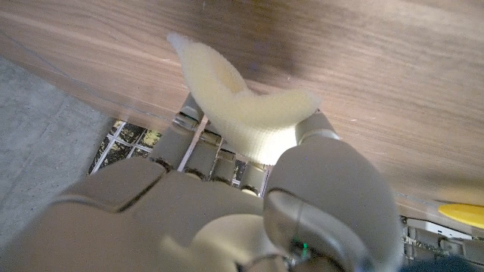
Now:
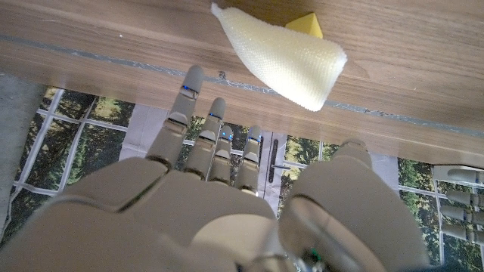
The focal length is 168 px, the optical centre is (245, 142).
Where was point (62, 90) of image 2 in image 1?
[124, 122]
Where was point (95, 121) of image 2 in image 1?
[142, 146]
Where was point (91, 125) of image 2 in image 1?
[138, 149]
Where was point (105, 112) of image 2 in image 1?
[150, 141]
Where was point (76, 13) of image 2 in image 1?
[159, 105]
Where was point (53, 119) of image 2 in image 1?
[115, 142]
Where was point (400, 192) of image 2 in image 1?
hidden
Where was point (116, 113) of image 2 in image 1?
[156, 142]
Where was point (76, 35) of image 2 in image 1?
[154, 109]
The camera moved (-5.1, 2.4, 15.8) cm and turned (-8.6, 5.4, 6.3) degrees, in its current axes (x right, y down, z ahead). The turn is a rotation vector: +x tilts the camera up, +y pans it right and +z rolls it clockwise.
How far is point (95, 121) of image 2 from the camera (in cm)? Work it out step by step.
Same point in image 1: (142, 146)
Lens distortion: small
Corrected for the turn = (142, 146) rotated by (8.6, -5.4, -6.3) degrees = (118, 133)
Disparity in x = 118 - 95 = 23 px
Pixels from centre = 118 - 245 = -127 px
Depth = (focal length * move right - pixels from centre * move ahead) / disparity = (168 * (-5.1) - (-127) * 15.8) / 23 = (-856.8 - (-2006.6)) / 23 = 1149.8 / 23 = 50.0 cm
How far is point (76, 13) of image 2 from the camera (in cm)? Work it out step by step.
Same point in image 1: (159, 105)
Lens distortion: small, but non-square pixels can throw off triangulation
Estimated depth ≈ 18.3 cm
